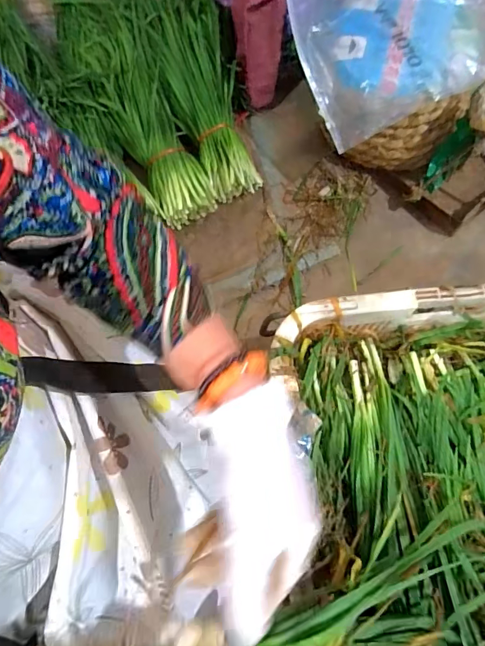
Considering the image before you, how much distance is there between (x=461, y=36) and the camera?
0.794 meters

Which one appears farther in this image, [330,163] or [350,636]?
[330,163]

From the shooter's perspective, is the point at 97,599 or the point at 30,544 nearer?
the point at 30,544

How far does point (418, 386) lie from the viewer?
0.589m

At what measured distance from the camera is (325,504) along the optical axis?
0.477 meters

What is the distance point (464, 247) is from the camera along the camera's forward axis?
3.017 feet

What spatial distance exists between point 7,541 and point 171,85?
95.6cm

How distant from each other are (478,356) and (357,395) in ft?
0.744

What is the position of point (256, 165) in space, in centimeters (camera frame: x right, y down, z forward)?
(3.6, -37.3, 99.3)

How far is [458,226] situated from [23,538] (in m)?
0.966

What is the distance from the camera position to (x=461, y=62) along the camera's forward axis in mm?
782

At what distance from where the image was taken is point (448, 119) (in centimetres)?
85.9

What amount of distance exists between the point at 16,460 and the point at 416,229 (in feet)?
2.993

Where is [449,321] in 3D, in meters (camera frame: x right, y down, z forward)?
(0.285, -0.003, 0.577)

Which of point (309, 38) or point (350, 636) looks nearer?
point (350, 636)

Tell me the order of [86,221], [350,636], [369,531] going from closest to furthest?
1. [86,221]
2. [350,636]
3. [369,531]

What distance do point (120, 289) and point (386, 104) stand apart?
75.9 cm

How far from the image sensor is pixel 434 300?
0.511 m

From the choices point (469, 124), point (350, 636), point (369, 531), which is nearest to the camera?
point (350, 636)

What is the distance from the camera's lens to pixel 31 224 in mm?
213

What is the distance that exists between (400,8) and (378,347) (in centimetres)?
69.2

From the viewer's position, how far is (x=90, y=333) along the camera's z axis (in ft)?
1.282

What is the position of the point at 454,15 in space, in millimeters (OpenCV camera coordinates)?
(416, -604, 802)
